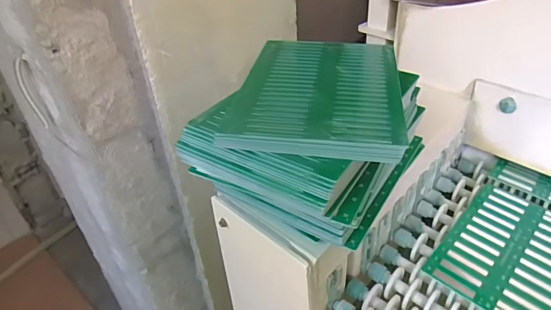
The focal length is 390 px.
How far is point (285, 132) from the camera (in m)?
0.36
